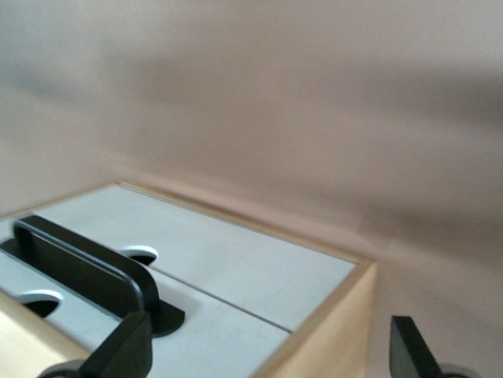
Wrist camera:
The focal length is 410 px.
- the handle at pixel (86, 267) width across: 36 millimetres
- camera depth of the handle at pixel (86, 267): 295 millimetres
